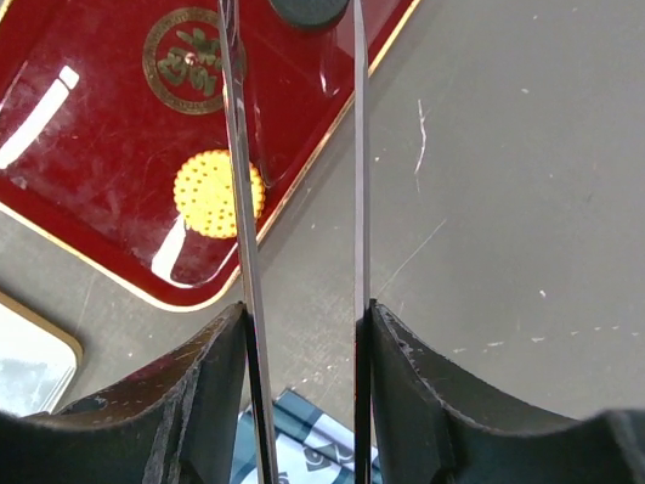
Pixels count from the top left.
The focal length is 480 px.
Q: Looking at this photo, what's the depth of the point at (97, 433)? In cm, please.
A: Approximately 4.4 cm.
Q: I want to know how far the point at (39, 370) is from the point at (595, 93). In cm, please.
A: Approximately 36.2 cm.
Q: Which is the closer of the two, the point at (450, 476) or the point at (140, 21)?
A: The point at (450, 476).
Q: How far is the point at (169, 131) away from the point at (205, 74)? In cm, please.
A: Approximately 3.7 cm.
